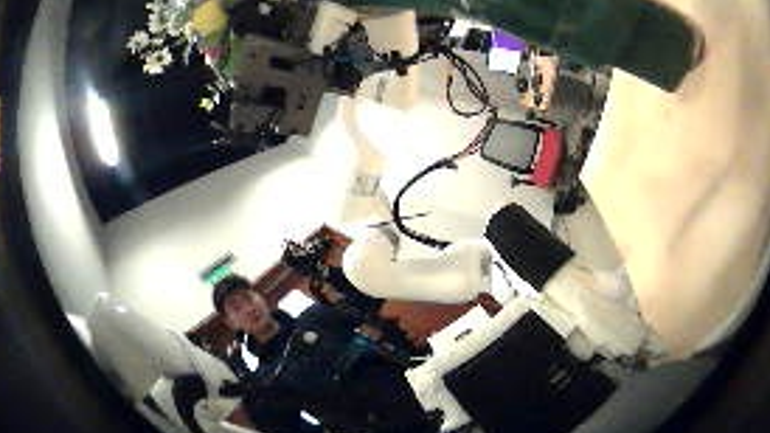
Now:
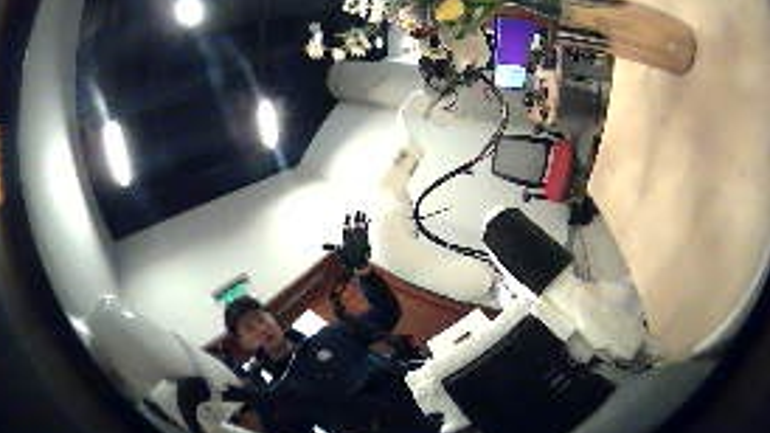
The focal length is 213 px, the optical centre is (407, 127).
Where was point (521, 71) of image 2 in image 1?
[516, 56]
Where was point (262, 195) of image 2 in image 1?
[248, 172]
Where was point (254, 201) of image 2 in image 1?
[239, 178]
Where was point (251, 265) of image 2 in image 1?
[238, 243]
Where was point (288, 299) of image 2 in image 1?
[274, 277]
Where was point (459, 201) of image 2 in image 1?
[446, 182]
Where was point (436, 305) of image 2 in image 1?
hidden
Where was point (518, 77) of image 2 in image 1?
[513, 62]
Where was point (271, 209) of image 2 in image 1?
[256, 186]
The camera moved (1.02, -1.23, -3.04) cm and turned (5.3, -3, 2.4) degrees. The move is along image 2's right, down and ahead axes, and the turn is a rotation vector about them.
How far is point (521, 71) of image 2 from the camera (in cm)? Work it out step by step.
Match in image 1: (516, 56)
Lens distortion: too large to triangulate
Estimated depth ≈ 185.1 cm
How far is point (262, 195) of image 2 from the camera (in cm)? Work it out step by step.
Match in image 1: (248, 172)
Lens distortion: too large to triangulate
Estimated depth ≈ 247.2 cm
